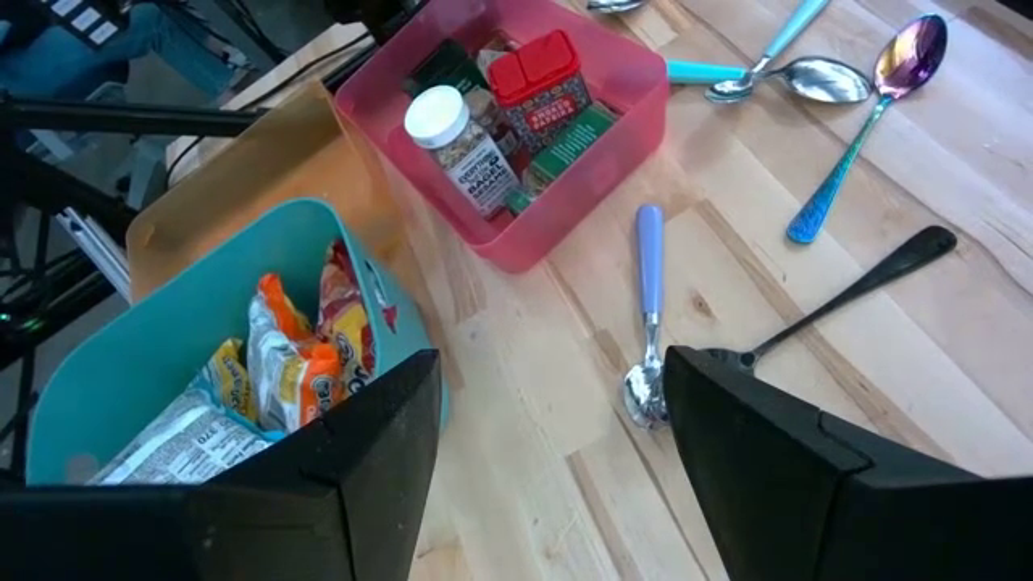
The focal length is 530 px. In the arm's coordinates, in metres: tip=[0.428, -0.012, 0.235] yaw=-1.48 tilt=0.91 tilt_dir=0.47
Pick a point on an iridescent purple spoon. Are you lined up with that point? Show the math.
Iridescent purple spoon: pixel (912, 54)
Going straight down, the gripper lands at: (707, 486)
Gap right in the image: about 0.170 m
Gap up in the image: about 0.259 m
Image right, in the arm's axes = (cos(yaw), sin(yaw)) = (cos(-1.48), sin(-1.48)) = (0.091, -0.996)
Image up, in the arm's axes = (-sin(yaw), cos(yaw)) = (0.996, 0.091)
Move = gap right * image right + gap up * image up = 0.170 * (0.091, -0.996) + 0.259 * (0.996, 0.091) = (0.273, -0.146) m
Target = tip + move = (0.428, -0.012) + (0.273, -0.146) = (0.701, -0.158) m
Distance to move = sqrt(0.273^2 + (-0.146)^2) = 0.310 m
Lined up (within 0.02 m)? 0.310 >= 0.02, so no
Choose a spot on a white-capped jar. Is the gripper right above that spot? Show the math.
White-capped jar: pixel (443, 129)
Going straight down, the gripper lands at: (707, 486)
Gap right in the image: about -0.120 m
Gap up in the image: about 0.215 m
Image right, in the arm's axes = (cos(yaw), sin(yaw)) = (cos(-1.48), sin(-1.48)) = (0.091, -0.996)
Image up, in the arm's axes = (-sin(yaw), cos(yaw)) = (0.996, 0.091)
Move = gap right * image right + gap up * image up = -0.120 * (0.091, -0.996) + 0.215 * (0.996, 0.091) = (0.203, 0.139) m
Target = tip + move = (0.428, -0.012) + (0.203, 0.139) = (0.631, 0.127) m
Distance to move = sqrt(0.203^2 + 0.139^2) = 0.246 m
Lined up (within 0.02 m)? 0.246 >= 0.02, so no
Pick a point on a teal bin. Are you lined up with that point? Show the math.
Teal bin: pixel (120, 378)
Going straight down, the gripper lands at: (707, 486)
Gap right in the image: about -0.411 m
Gap up in the image: about 0.084 m
Image right, in the arm's axes = (cos(yaw), sin(yaw)) = (cos(-1.48), sin(-1.48)) = (0.091, -0.996)
Image up, in the arm's axes = (-sin(yaw), cos(yaw)) = (0.996, 0.091)
Move = gap right * image right + gap up * image up = -0.411 * (0.091, -0.996) + 0.084 * (0.996, 0.091) = (0.046, 0.417) m
Target = tip + move = (0.428, -0.012) + (0.046, 0.417) = (0.474, 0.405) m
Distance to move = sqrt(0.046^2 + 0.417^2) = 0.420 m
Lined up (within 0.02 m)? 0.420 >= 0.02, so no
